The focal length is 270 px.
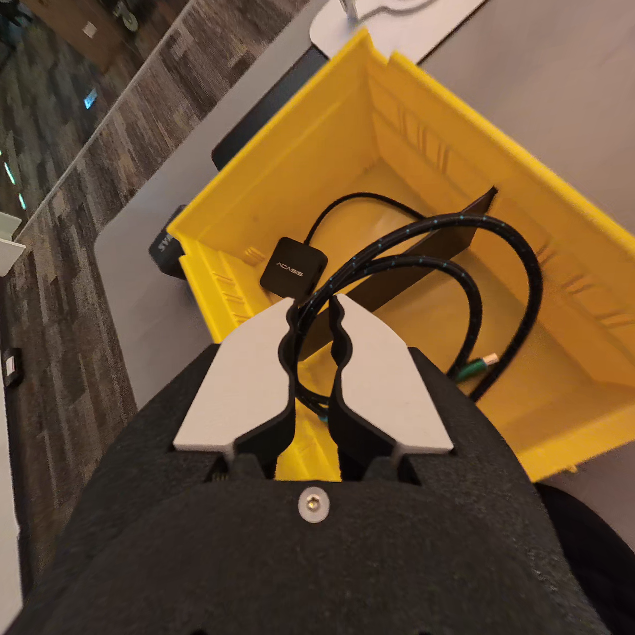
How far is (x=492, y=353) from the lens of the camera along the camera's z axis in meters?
0.210

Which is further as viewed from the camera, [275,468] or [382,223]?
[382,223]

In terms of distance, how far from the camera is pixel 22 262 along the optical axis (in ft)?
7.424

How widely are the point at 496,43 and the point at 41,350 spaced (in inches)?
108.89

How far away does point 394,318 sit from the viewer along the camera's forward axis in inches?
9.61

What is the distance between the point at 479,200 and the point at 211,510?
0.193 metres

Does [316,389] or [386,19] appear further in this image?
[386,19]

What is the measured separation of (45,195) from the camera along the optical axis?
7.476 feet

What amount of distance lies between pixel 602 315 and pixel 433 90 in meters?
0.160

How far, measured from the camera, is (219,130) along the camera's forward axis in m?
0.381

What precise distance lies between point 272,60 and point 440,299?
0.393 metres

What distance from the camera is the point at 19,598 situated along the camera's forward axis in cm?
149.2

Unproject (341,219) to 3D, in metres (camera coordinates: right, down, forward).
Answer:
(0.025, -0.103, 0.280)

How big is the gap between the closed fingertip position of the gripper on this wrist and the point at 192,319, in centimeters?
25.7

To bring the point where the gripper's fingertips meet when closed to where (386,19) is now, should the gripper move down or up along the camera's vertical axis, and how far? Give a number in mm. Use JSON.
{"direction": "up", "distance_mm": 318}

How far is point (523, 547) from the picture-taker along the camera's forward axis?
48mm

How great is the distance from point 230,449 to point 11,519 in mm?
2701

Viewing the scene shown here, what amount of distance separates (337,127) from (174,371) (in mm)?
329

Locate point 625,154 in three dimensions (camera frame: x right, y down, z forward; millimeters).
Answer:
(229, -121, 198)

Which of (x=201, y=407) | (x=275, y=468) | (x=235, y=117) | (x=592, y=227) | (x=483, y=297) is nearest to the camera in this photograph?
(x=201, y=407)

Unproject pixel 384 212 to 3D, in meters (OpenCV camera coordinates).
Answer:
(0.066, -0.104, 0.263)

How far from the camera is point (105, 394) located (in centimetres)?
154.5

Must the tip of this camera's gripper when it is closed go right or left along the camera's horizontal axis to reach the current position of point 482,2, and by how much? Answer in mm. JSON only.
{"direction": "right", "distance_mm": 159}

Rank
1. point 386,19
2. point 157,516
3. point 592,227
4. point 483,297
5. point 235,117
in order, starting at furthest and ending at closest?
point 235,117
point 386,19
point 483,297
point 592,227
point 157,516

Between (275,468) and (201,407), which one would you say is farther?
(275,468)

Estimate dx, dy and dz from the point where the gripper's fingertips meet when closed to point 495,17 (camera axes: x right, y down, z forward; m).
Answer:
(0.168, -0.272, 0.105)

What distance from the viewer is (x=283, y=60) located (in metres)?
0.350
